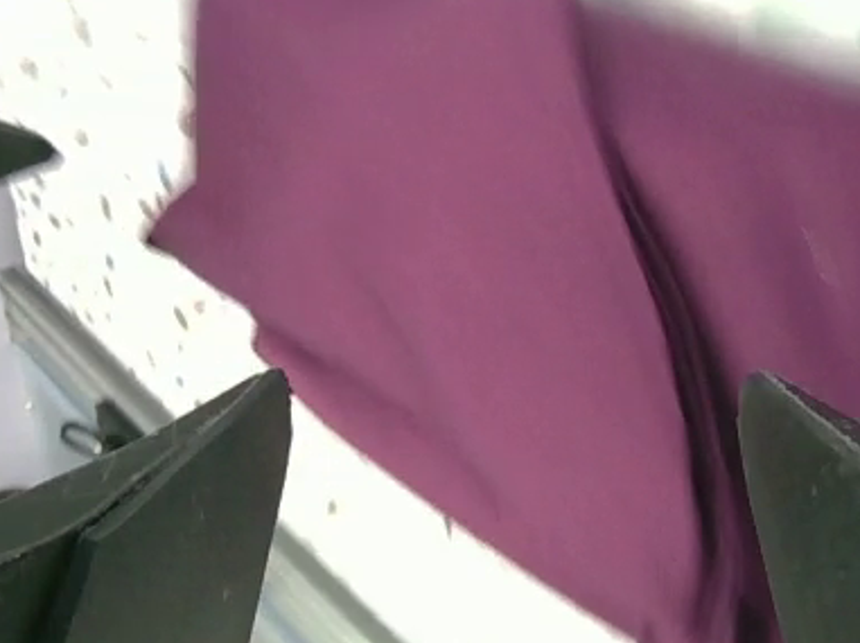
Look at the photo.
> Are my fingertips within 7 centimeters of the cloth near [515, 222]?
No
